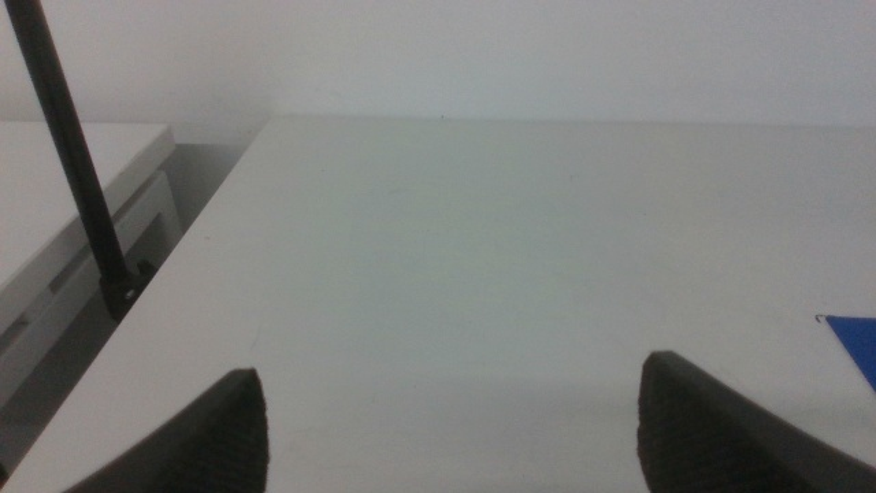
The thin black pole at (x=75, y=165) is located 364 mm from the end effector's fingertips.
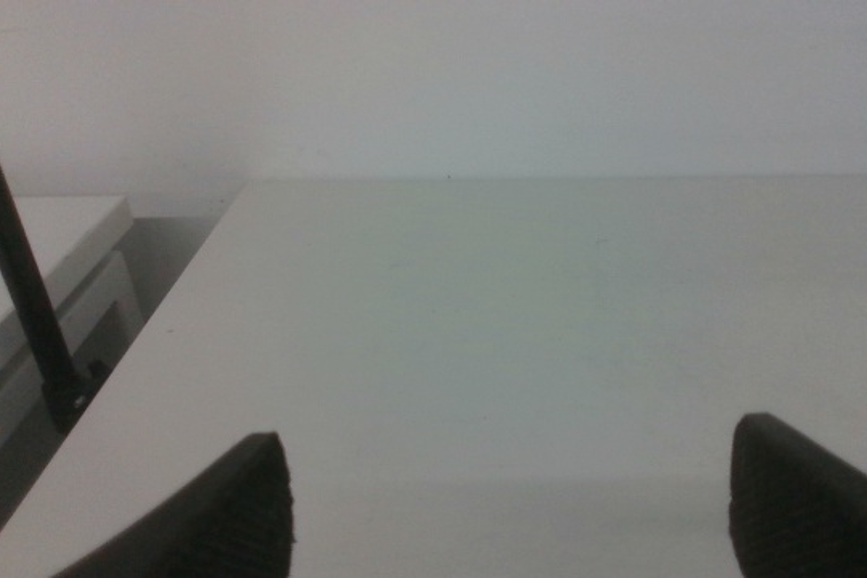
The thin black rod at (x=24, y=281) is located 380 mm from the end effector's fingertips.
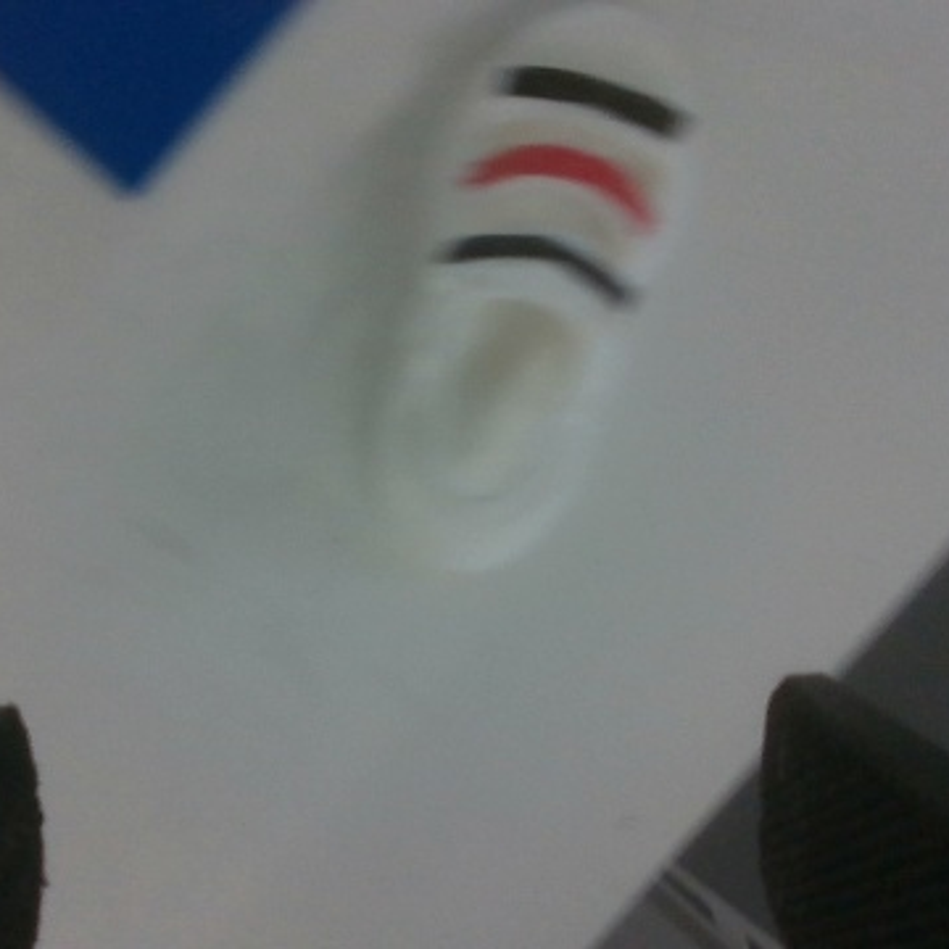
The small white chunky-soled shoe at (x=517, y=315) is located 146 mm from the end effector's fingertips.
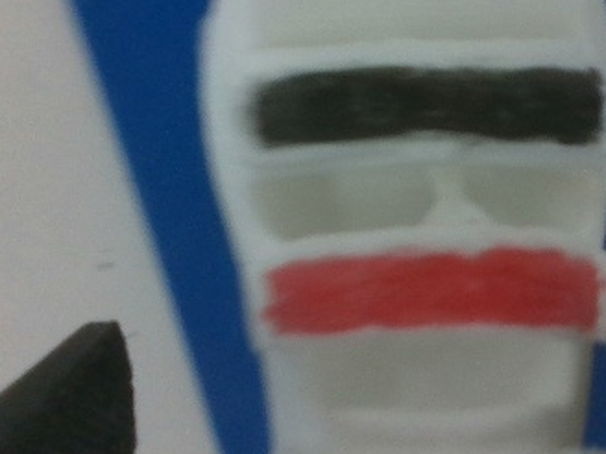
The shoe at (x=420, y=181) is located 33 mm from the end effector's fingertips.
